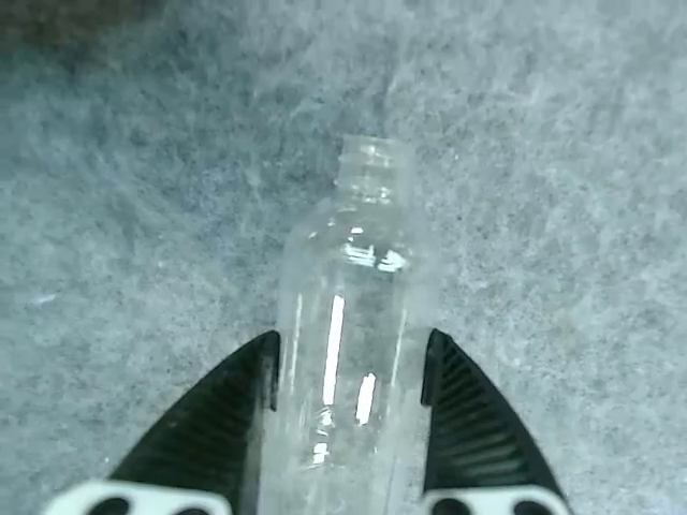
Along the viewing direction, how far away is the open-necked bottle seen at (353, 269)?
a: 13.3 centimetres
b: 25.7 centimetres
c: 96.1 centimetres
d: 49.7 centimetres
a
Given the spot at pixel (362, 479) and the spot at pixel (110, 199), return the one closer to the camera.
a: the spot at pixel (362, 479)
b: the spot at pixel (110, 199)
b
how far away is the spot at pixel (360, 33) from the camera in this shot
a: 12.0 centimetres
b: 24.6 centimetres
a
Depth of the spot at pixel (232, 310) from the viewer?
a: 23.7 centimetres
b: 14.7 centimetres
b
